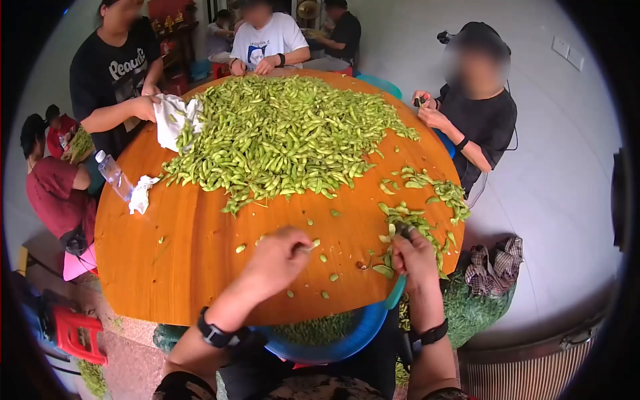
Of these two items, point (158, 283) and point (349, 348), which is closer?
point (158, 283)

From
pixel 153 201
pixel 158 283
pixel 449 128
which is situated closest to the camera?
pixel 158 283

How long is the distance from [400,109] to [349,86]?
0.823ft

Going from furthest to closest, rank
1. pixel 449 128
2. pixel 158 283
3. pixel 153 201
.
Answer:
pixel 449 128
pixel 153 201
pixel 158 283

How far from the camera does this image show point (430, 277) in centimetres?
27.7

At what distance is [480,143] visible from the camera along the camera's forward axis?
577 millimetres

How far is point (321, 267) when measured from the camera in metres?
0.374

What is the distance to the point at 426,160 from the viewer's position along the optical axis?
57.9 centimetres

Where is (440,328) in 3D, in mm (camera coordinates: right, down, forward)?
(207, 215, 244)

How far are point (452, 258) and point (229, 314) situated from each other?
469 mm

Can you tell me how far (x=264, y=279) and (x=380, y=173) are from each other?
0.403 metres

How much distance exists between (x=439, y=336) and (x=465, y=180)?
31.10 inches

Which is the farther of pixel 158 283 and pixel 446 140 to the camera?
pixel 446 140

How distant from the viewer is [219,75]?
7.903 feet

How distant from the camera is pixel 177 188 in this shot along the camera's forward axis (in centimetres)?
45.6

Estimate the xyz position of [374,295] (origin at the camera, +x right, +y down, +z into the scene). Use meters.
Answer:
(0.110, 0.181, 0.347)

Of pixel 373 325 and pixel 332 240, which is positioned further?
pixel 373 325

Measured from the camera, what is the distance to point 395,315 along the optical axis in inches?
18.75

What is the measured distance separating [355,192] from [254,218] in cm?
24.0

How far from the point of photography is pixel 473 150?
609mm

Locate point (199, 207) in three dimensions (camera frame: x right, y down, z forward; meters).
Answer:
(-0.280, 0.018, 0.434)

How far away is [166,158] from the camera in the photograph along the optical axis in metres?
0.541

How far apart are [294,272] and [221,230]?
22.2 centimetres
